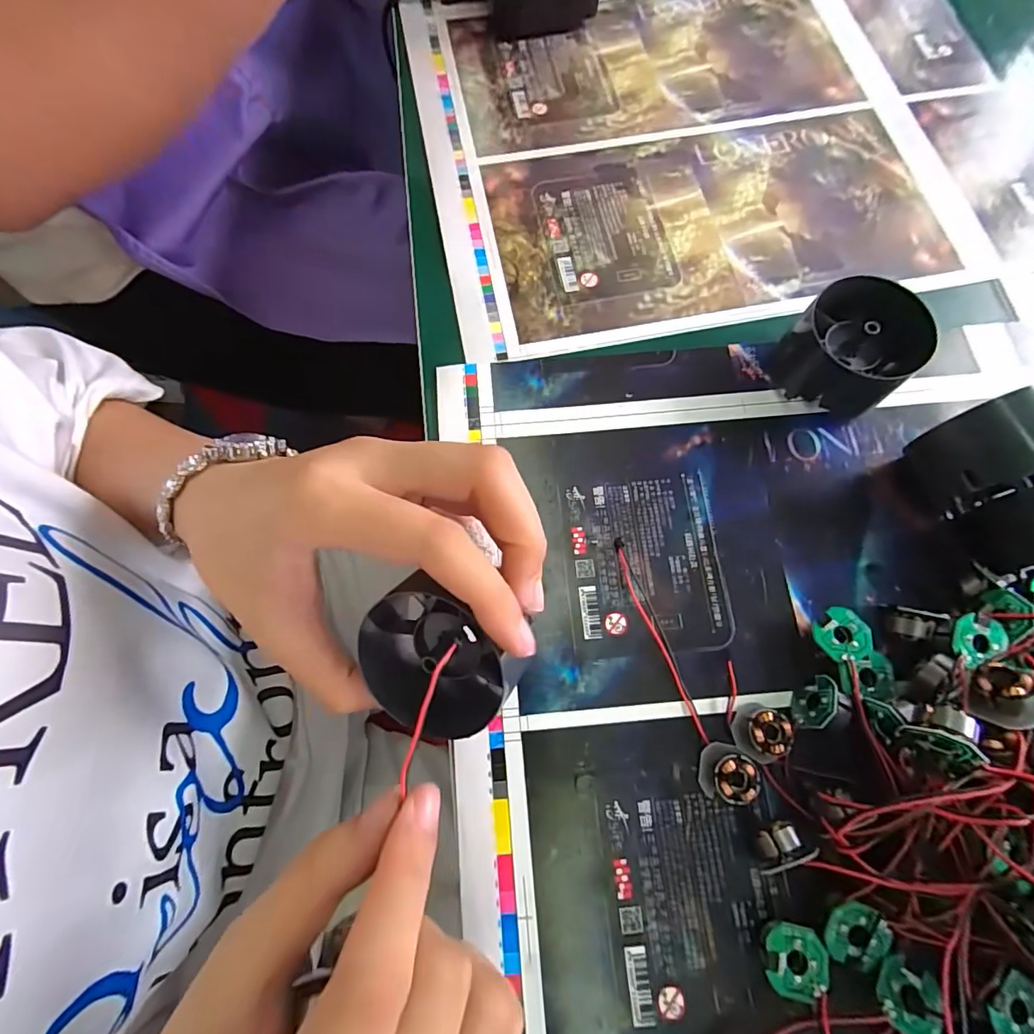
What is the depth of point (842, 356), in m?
0.207
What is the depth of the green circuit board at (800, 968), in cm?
16.5
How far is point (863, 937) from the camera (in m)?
0.164
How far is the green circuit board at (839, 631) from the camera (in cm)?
19.6
